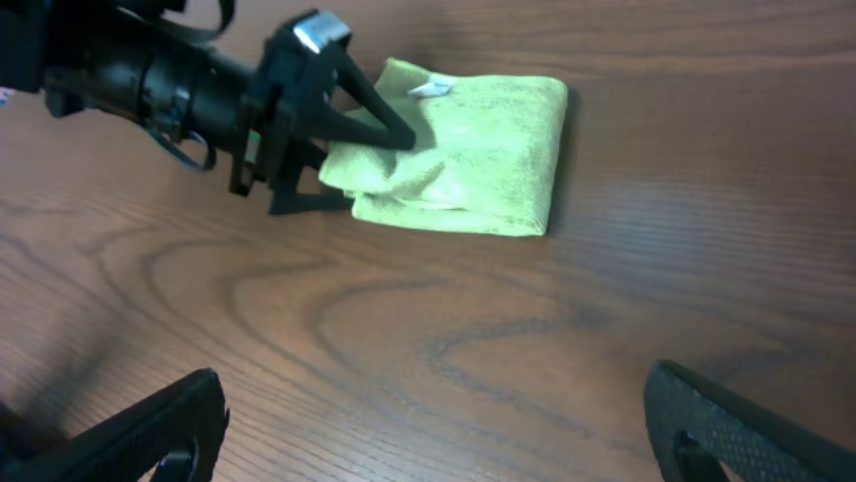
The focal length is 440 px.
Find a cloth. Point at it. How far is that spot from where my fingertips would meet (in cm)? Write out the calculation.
Where the fingertips would meet: pixel (423, 398), depth ~ 9.5 cm
Cloth: pixel (468, 185), depth ~ 26.6 cm
Forward = object depth - fingertip depth = 26.6 - 9.5 = 17.1 cm
Right of the fingertips ~ 2.8 cm
Down from the fingertips ~ -6.8 cm
Total distance = sqrt(forward**2 + right**2 + down**2) = sqrt(17.1**2 + 2.8**2 + (-6.8)**2) = 18.6 cm
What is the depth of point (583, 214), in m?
0.28
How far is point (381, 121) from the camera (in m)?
0.27
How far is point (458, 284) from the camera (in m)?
0.28
